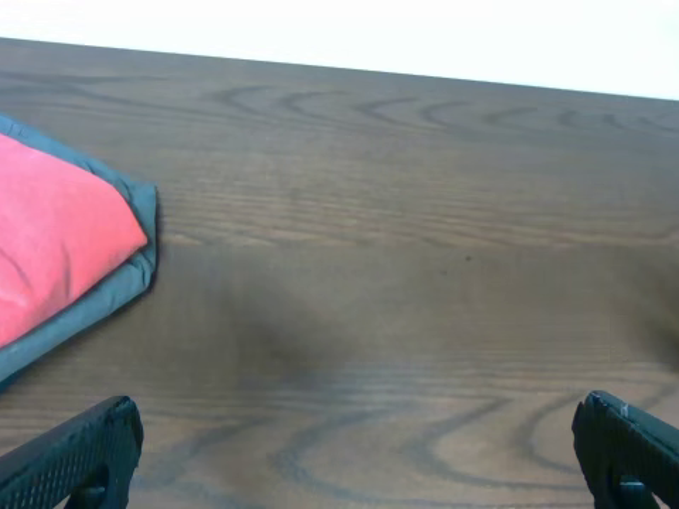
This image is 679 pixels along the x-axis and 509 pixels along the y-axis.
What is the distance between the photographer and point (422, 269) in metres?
0.50

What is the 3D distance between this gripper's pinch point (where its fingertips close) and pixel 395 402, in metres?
0.33

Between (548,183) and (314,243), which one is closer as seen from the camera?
(314,243)

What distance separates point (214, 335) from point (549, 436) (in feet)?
1.04

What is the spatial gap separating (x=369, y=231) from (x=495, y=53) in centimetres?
40.6

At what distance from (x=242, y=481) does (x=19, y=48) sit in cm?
63.5

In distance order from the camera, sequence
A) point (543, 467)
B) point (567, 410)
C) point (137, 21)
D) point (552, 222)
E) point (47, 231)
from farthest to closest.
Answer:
1. point (137, 21)
2. point (552, 222)
3. point (567, 410)
4. point (543, 467)
5. point (47, 231)

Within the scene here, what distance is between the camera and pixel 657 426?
2.84 inches

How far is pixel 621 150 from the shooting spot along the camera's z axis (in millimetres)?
692

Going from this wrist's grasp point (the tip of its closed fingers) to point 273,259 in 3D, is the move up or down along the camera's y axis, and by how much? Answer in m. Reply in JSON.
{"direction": "up", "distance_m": 0.029}

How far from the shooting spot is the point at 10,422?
1.169 feet

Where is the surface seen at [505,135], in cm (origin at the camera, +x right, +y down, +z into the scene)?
(24.7, -17.7, 66.9)

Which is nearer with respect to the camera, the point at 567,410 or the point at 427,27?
the point at 567,410

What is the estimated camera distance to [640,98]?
0.80 metres

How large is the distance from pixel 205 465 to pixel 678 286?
56.5 centimetres

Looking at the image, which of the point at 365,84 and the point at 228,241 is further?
the point at 365,84

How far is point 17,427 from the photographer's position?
354 mm

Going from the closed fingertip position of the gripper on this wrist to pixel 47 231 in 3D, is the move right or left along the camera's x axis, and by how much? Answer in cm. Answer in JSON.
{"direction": "left", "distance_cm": 21.0}

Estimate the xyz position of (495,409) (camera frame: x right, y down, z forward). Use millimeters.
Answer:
(144, 143, 416)

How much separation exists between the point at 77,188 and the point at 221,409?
208mm

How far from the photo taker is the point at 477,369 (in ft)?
1.44

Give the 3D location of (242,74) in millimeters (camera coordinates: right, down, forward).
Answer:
(-138, -259, 666)

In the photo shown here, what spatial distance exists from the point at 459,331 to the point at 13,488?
43.2cm

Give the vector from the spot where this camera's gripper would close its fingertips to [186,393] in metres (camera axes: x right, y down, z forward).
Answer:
(-0.131, 0.082, 0.292)

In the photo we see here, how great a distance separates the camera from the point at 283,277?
46.9cm

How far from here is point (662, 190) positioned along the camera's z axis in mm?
649

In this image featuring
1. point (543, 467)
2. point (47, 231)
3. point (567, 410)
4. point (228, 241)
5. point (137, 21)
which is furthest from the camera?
point (137, 21)
